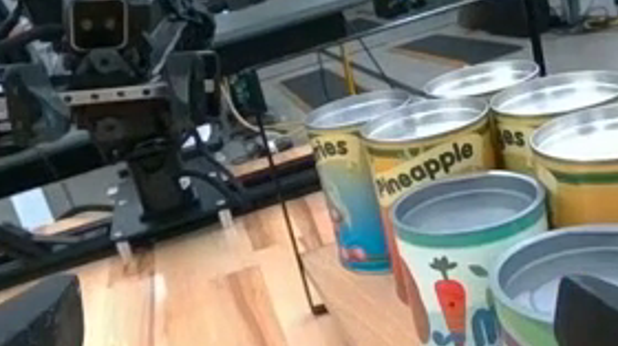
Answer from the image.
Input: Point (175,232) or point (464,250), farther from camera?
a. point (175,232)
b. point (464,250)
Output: a
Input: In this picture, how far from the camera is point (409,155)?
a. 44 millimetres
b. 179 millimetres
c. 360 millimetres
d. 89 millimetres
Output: c
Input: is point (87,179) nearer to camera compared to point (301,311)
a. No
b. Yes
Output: a
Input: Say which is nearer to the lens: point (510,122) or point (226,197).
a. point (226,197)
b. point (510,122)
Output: b
